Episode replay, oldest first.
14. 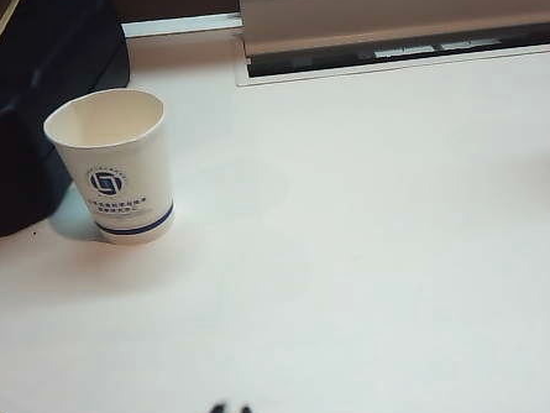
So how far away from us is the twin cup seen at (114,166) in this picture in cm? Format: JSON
{"answer_cm": 33.5}
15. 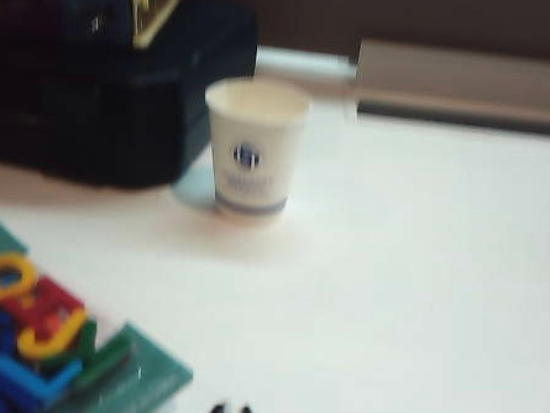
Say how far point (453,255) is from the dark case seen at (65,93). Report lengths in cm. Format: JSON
{"answer_cm": 29.9}
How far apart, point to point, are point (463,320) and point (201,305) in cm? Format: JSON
{"answer_cm": 16.0}
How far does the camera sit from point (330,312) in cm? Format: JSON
{"answer_cm": 34.1}
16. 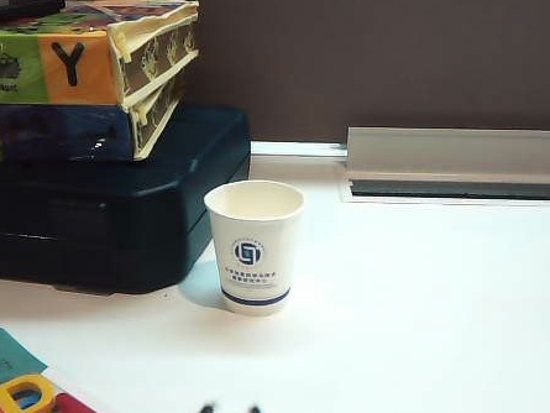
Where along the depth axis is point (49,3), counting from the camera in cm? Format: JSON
{"answer_cm": 52.9}
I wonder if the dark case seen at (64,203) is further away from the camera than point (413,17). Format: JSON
{"answer": false}
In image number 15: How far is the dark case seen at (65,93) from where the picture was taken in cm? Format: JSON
{"answer_cm": 39.8}
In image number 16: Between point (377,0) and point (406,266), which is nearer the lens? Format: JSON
{"answer": "point (406,266)"}
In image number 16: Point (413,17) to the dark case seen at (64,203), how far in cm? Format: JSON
{"answer_cm": 45.9}
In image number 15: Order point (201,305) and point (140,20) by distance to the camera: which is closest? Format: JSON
{"answer": "point (201,305)"}
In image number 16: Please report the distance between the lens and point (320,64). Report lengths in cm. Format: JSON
{"answer_cm": 69.4}
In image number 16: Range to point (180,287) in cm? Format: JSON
{"answer_cm": 45.8}
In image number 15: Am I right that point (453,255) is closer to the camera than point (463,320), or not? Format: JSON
{"answer": false}
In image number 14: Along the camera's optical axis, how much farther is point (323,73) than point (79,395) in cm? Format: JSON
{"answer_cm": 27.1}
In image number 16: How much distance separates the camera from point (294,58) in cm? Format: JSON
{"answer_cm": 69.3}
